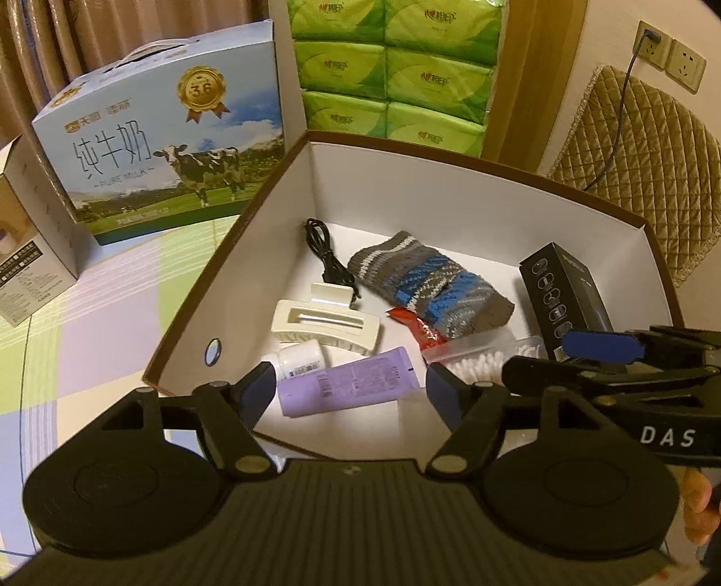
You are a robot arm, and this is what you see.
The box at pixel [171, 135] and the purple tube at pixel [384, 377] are 0.30 meters apart.
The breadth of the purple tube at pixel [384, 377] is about 0.03 meters.
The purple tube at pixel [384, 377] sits 0.25 meters from the camera.
